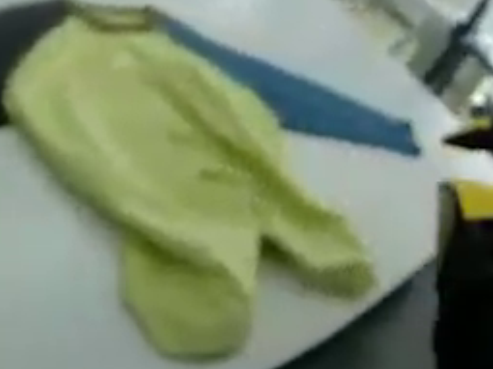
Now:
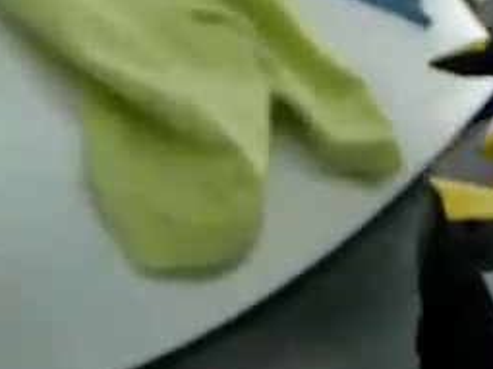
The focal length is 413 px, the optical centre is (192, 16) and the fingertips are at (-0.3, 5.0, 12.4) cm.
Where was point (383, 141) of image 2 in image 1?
[358, 265]
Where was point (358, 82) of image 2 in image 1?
[337, 217]
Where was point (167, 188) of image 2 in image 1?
[180, 301]
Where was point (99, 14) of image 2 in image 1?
[130, 180]
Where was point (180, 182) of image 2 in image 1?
[190, 297]
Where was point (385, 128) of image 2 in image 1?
[361, 253]
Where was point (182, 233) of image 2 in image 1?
[192, 330]
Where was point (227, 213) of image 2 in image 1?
[222, 315]
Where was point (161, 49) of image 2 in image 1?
[176, 204]
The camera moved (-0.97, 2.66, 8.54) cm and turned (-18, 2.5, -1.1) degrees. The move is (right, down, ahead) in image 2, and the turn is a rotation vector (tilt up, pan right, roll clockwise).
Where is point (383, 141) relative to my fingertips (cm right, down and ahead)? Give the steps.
Match in image 1: (358, 265)
Lens distortion: too large to triangulate
Estimated depth ≈ 25.7 cm
Right of the camera ≈ 13.4 cm
Down from the camera ≈ 8.8 cm
Offset = (right, down, depth) - fingertips = (13.4, 8.8, 25.7) - (-0.3, 5.0, 12.4) = (13.7, 3.8, 13.3) cm
Between the fingers? no
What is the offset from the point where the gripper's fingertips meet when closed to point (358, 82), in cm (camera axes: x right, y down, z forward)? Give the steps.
Match in image 1: (337, 217)
Lens distortion: too large to triangulate
Estimated depth ≈ 28.9 cm
Right of the camera ≈ 12.4 cm
Down from the camera ≈ 4.9 cm
Offset = (right, down, depth) - fingertips = (12.4, 4.9, 28.9) - (-0.3, 5.0, 12.4) = (12.7, -0.1, 16.5) cm
Between the fingers? no
